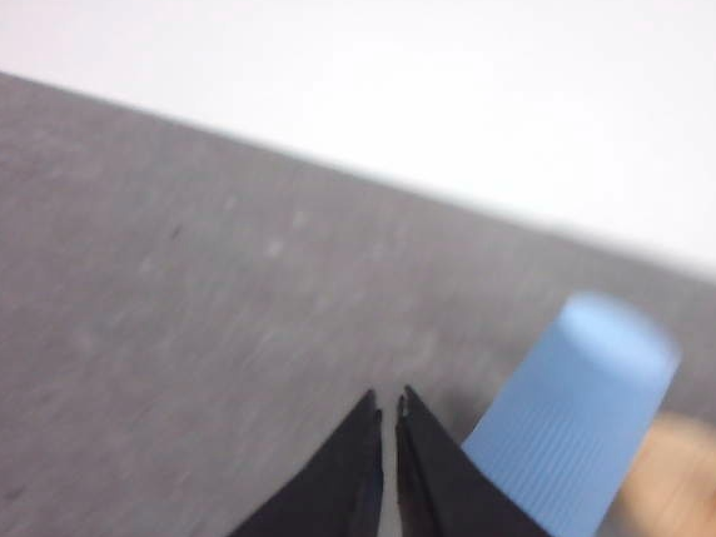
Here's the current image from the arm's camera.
the surface at column 182, row 114 depth from viewpoint: 27.0 inches
the surface at column 28, row 302 camera range: 13.2 inches
pixel of the upside-down cup: column 580, row 421
